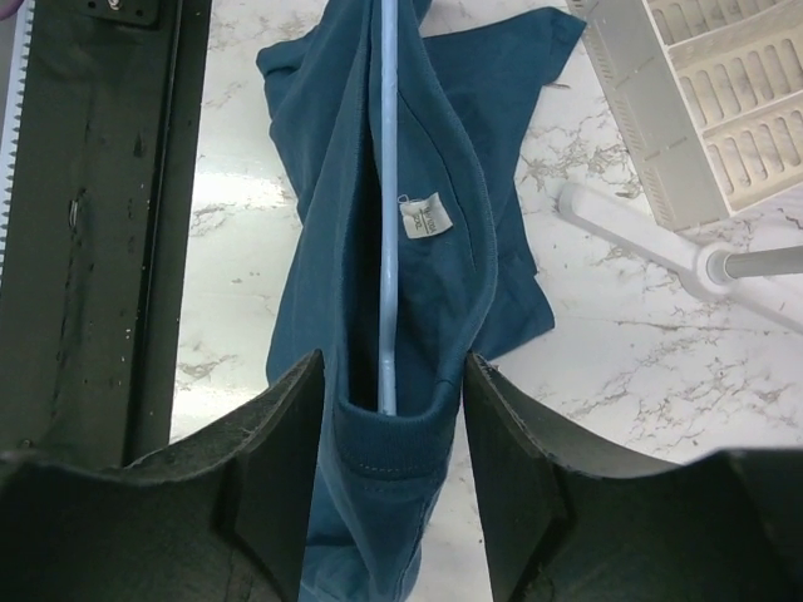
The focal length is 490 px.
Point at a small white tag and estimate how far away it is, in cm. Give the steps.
Location: (424, 218)
Edge pixels: (422, 199), (430, 236)
Apparent size = √((430 - 422)² + (236 - 199)²) = 38 px
True size ≈ 1.4 cm
Depth = focal length × true size / apparent size = 490 × 1.4 / 38 = 18.1 cm
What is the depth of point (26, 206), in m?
0.426
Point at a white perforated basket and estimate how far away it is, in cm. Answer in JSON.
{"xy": [700, 75], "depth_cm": 53.7}
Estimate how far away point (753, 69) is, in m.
0.548
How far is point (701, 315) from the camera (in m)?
0.525
